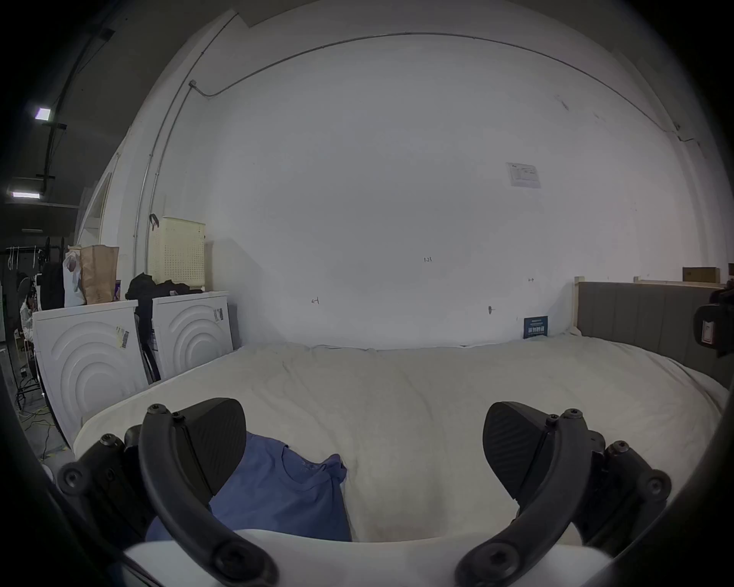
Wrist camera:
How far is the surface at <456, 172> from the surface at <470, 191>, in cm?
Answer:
Roughly 13.2 centimetres
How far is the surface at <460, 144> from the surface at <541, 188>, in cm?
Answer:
Roughly 56.4 centimetres
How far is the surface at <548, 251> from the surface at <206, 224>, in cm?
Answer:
Roughly 239.4 centimetres
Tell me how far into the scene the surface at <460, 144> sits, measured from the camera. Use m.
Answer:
Roughly 1.015 metres
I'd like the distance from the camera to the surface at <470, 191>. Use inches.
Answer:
Roughly 40.7 inches
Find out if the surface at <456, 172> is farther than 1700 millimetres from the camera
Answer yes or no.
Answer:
No
